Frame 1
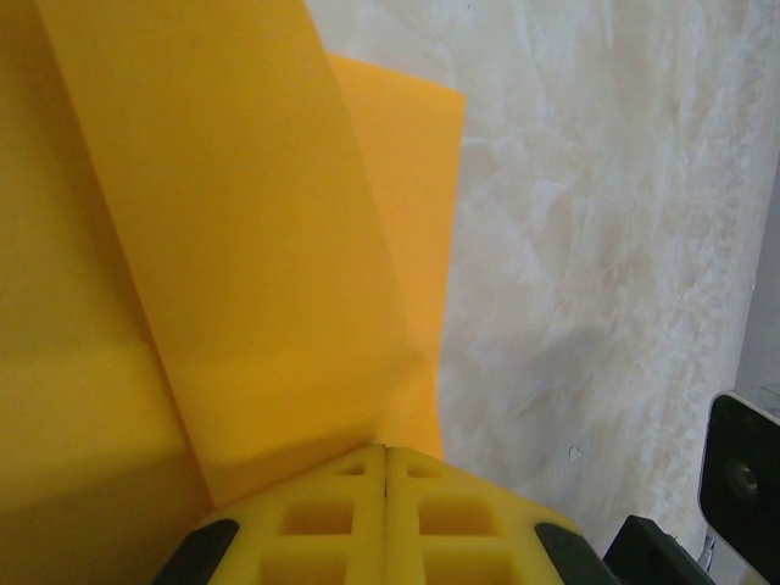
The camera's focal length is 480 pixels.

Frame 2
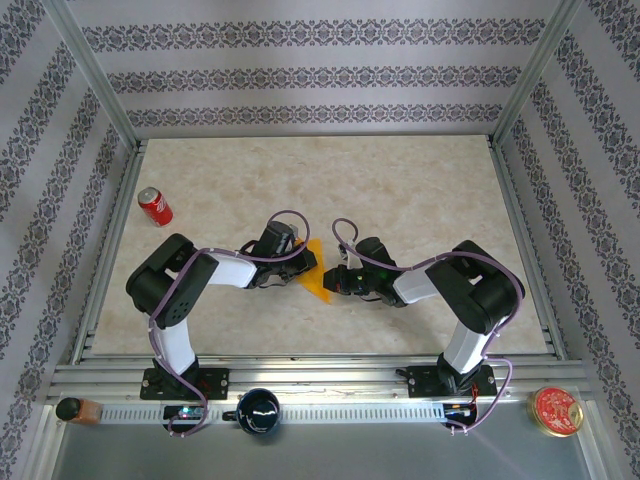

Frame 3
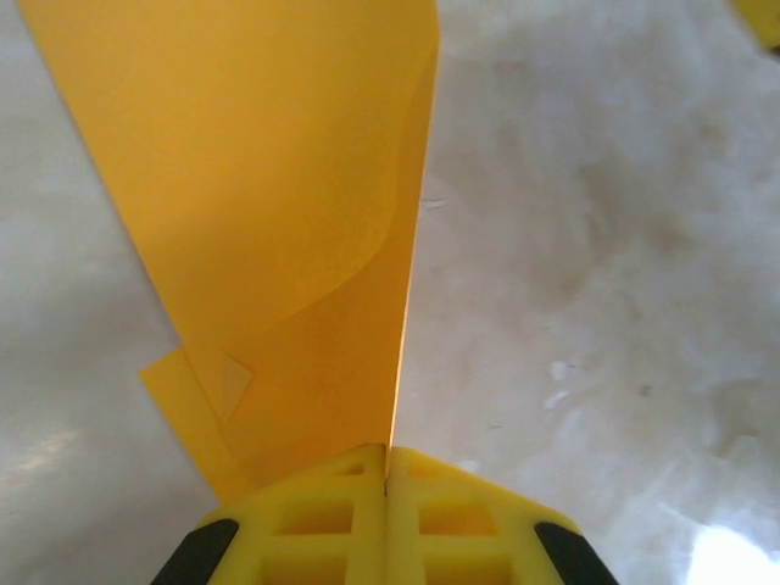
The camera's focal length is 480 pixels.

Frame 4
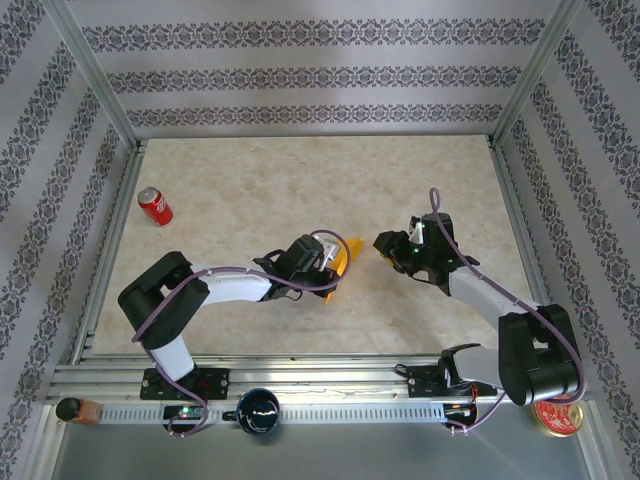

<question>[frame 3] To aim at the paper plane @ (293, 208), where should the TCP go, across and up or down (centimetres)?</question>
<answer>The end effector points straight at the paper plane @ (293, 208) after shifting 2.5 cm left and 3.7 cm up.</answer>
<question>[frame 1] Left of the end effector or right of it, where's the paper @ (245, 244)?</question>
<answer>To bring the tool in line with the paper @ (245, 244), nudge it left.</answer>
